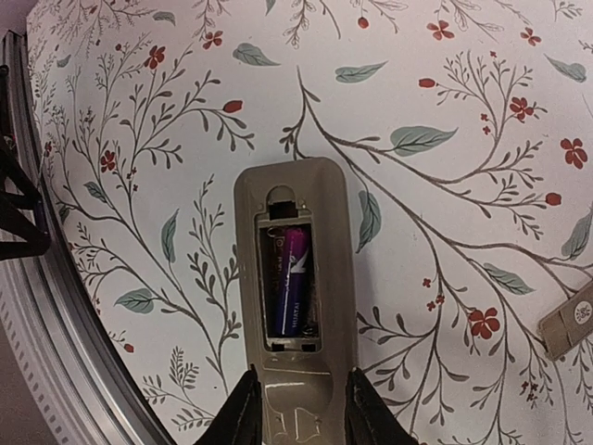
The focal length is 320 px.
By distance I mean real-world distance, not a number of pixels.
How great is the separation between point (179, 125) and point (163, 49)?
0.216ft

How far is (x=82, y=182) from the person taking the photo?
0.187 meters

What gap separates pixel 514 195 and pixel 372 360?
9.9 centimetres

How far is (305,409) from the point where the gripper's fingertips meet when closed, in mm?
31

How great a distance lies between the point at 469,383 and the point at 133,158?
8.66 inches

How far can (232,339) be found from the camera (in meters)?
0.148

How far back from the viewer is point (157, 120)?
0.172m

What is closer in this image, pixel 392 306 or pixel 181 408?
pixel 392 306

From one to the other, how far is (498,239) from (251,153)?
12.4 cm

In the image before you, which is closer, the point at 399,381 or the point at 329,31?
the point at 399,381

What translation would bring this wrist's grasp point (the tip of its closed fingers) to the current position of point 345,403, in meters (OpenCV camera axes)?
(0.017, 0.020, 0.017)

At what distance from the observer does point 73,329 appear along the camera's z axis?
0.590 feet

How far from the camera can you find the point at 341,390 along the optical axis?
112 mm

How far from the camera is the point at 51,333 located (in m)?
0.188

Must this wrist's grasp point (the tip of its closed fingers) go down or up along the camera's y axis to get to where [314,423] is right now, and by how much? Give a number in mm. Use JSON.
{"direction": "down", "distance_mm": 31}

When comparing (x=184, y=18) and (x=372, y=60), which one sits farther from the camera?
(x=184, y=18)

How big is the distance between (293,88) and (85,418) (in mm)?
275

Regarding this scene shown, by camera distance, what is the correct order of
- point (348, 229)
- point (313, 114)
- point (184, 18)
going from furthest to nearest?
point (184, 18), point (313, 114), point (348, 229)

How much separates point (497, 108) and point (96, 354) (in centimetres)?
28.2

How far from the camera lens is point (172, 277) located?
160 millimetres

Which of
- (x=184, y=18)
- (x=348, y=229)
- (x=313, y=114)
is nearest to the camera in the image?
(x=348, y=229)

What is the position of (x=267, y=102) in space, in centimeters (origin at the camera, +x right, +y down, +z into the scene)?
(-1.6, -6.0, 15.4)

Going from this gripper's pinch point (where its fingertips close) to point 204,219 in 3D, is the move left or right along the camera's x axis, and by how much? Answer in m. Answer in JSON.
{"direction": "left", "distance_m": 0.049}

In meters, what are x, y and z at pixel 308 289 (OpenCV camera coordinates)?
(0.004, 0.028, 0.125)

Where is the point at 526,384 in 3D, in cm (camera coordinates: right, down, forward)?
(10.9, 7.8, 10.9)

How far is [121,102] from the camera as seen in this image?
7.22 inches

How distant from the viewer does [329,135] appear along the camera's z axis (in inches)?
5.68
